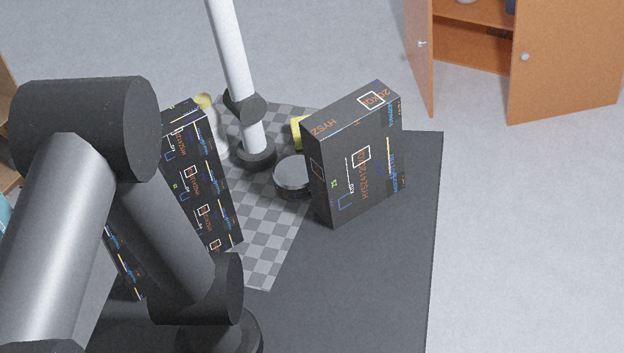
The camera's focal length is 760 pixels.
The point at (349, 338) nearer to the lens than the can at (292, 178)? yes
In terms of depth, which comes first from the camera: the point at (251, 70) or the point at (241, 342)? Looking at the point at (251, 70) and the point at (241, 342), what sits nearer the lens is the point at (241, 342).
Work out how far the point at (374, 113) is from the camera's viewpoint. As far as I can tell, the point at (374, 113) is 1.171 metres from the camera.
Please identify which of the point at (368, 79) and the point at (392, 131) is nearest the camera. Comparing how far the point at (368, 79) and the point at (392, 131) are from the camera, the nearer is the point at (392, 131).
How far off is the box at (354, 153) from whoever took this picture? The picture puts the box at (354, 153) at a depth of 1.198 metres.
What is the distance between the camera and the point at (341, 305)? The point at (341, 305) has a depth from the camera of 1.180 metres.
